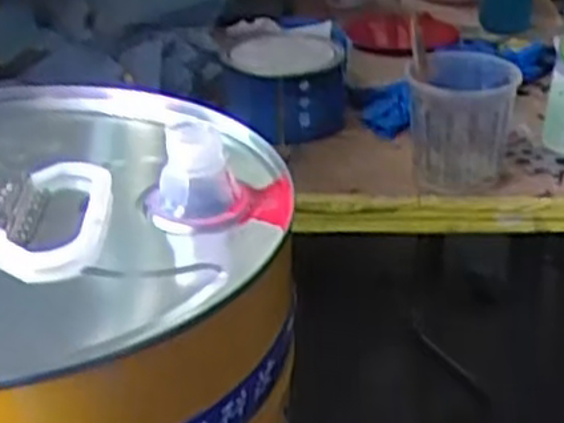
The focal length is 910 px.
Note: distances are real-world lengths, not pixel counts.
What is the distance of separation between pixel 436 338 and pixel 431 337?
1.3cm

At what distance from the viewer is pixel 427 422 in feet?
6.759

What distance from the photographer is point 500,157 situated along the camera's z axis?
0.926 metres

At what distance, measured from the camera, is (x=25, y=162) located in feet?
1.534

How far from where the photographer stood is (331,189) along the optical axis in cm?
89.6

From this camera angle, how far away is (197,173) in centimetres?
40.6

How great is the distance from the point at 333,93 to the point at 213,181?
0.642 m

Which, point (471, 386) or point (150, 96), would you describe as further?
point (471, 386)

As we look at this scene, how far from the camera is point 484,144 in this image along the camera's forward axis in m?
0.907

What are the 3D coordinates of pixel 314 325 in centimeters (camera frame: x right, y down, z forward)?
(7.4, 25.8, 205.8)

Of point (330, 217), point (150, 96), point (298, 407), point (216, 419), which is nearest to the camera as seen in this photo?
point (216, 419)

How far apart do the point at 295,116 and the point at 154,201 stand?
608mm

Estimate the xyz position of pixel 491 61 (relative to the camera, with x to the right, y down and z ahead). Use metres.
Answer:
(0.215, -0.154, 0.924)

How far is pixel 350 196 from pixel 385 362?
4.122ft

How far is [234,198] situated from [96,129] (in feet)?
0.388

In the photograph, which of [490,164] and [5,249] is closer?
[5,249]

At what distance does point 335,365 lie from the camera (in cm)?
206.3

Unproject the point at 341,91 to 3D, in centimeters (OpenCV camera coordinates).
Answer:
(6.9, -14.1, 106.4)

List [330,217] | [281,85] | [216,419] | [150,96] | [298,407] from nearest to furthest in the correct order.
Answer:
1. [216,419]
2. [150,96]
3. [330,217]
4. [281,85]
5. [298,407]

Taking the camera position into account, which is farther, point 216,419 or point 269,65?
point 269,65

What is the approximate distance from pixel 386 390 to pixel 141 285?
1.758 meters

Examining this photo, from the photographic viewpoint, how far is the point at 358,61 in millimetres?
1220

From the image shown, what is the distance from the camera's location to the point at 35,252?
0.377 m
